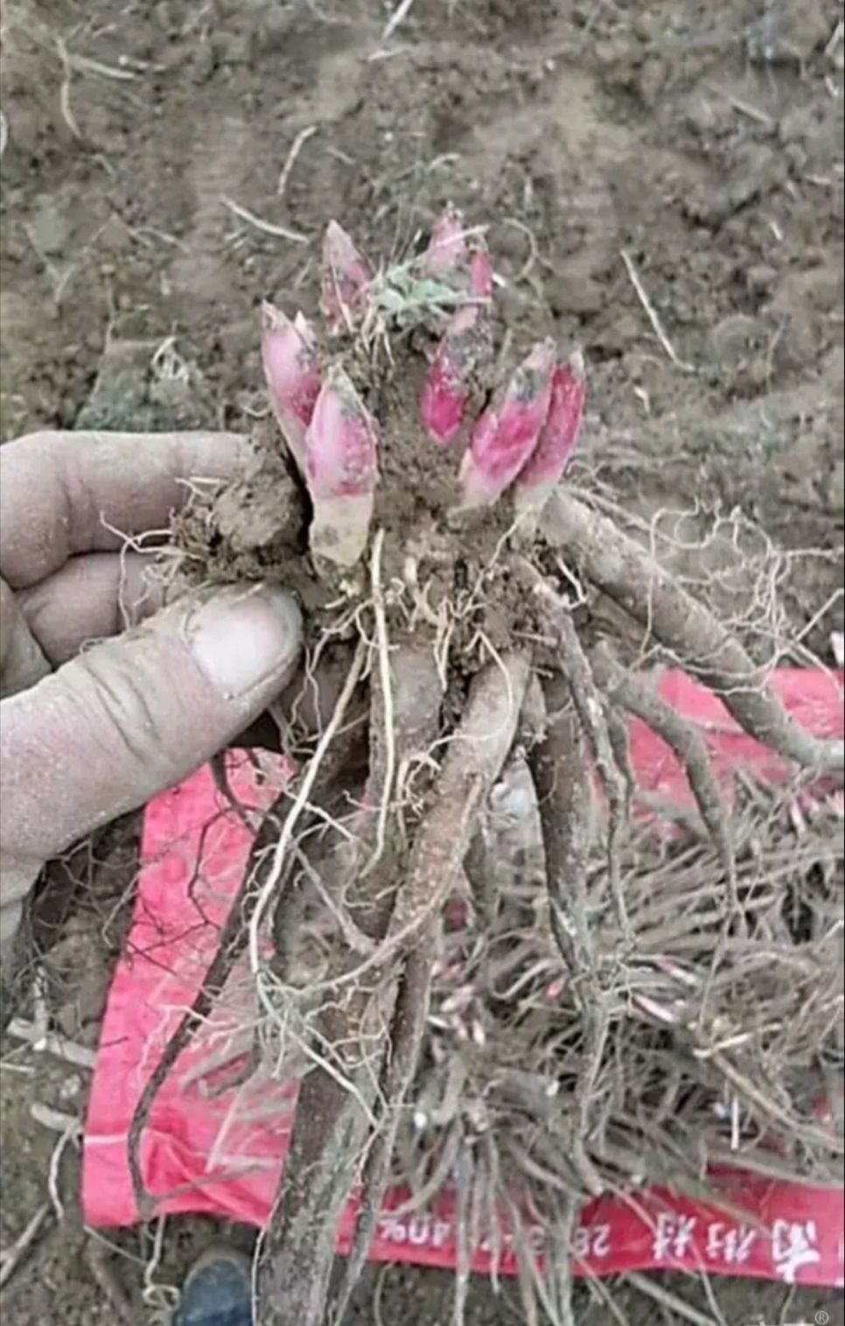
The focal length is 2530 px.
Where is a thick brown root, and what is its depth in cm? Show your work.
Location: (680, 747)
Edges: (606, 646), (736, 909)
Apparent size = √((736 − 606)² + (909 − 646)²) = 293 px
Actual size ≈ 5.2 cm
Depth = focal length × actual size / apparent size = 2530 × 5.2 / 293 = 44.9 cm
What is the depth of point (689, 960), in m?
0.54
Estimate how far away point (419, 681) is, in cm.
39.7
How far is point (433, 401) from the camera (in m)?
0.38
